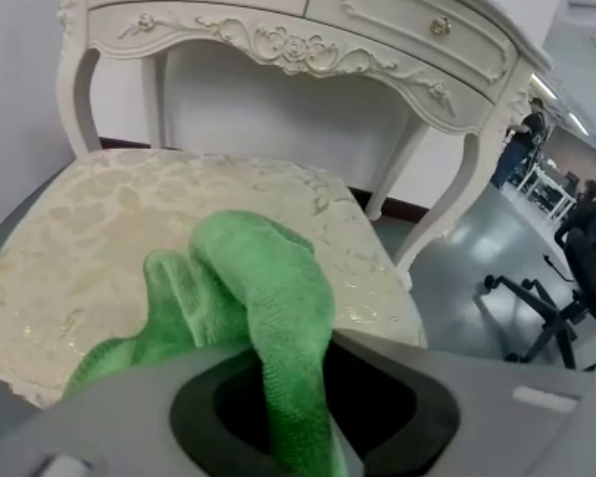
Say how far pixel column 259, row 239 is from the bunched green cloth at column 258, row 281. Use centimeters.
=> 2.1 cm
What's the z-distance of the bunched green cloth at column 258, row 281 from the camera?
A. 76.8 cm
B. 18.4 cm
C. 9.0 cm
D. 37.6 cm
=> C
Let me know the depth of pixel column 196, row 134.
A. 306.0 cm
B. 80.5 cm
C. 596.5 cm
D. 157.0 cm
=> B
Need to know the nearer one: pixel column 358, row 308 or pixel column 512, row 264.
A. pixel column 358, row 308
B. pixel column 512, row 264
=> A
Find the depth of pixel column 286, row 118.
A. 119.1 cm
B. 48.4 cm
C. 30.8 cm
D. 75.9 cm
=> D
